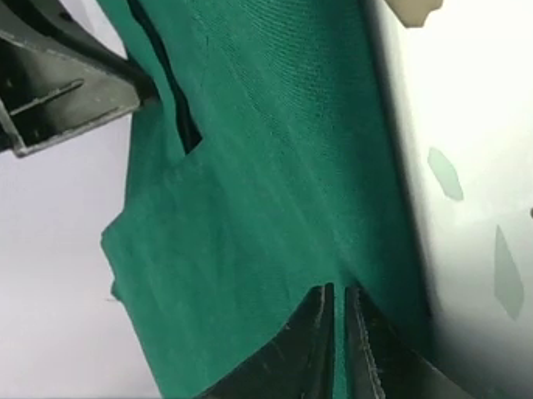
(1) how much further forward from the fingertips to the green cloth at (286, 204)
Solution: 28 mm
